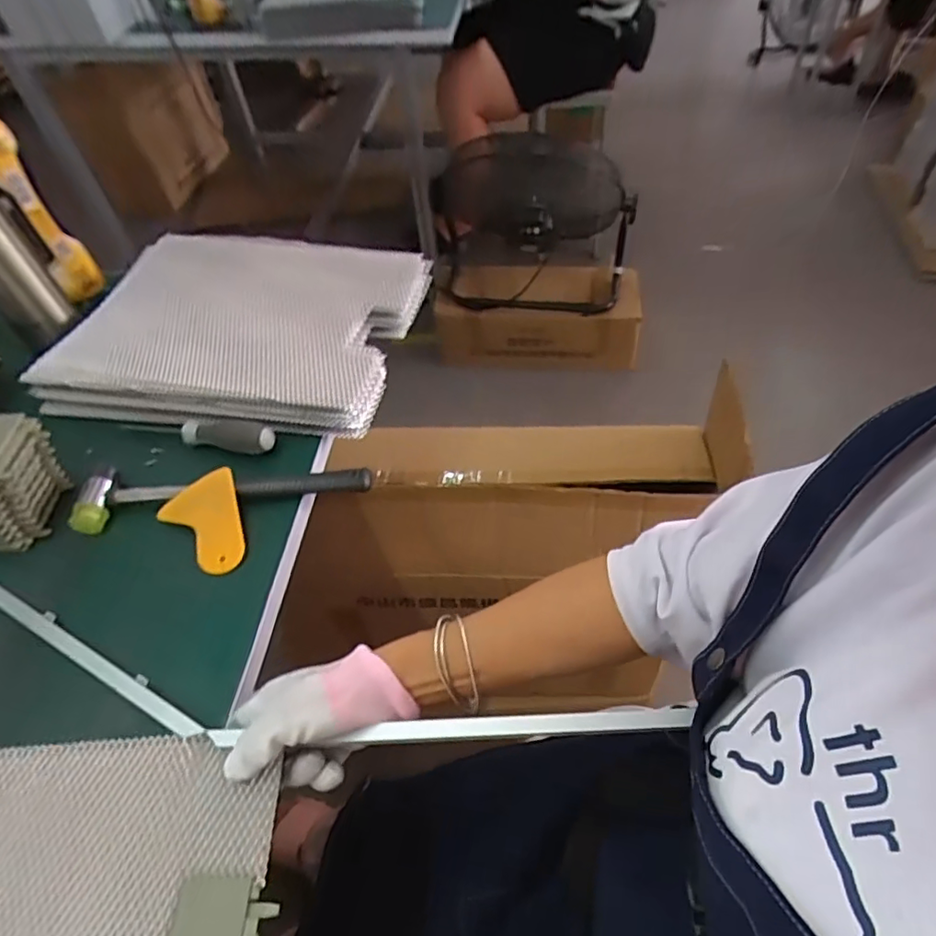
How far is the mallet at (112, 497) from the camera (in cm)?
50.6
